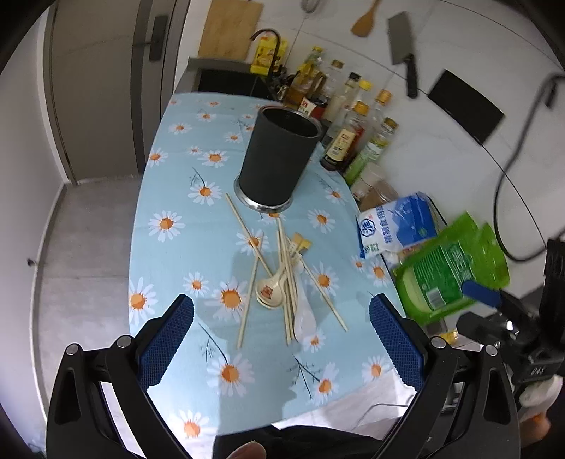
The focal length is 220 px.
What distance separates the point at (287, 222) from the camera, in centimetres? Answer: 40.6 centimetres
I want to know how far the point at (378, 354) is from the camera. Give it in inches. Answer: 12.2 inches
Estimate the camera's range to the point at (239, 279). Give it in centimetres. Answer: 31.5 centimetres
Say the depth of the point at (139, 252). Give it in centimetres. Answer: 27.8 centimetres
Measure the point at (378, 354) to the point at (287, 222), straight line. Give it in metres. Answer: 0.293 metres
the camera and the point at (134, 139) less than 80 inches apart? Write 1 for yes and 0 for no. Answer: 1
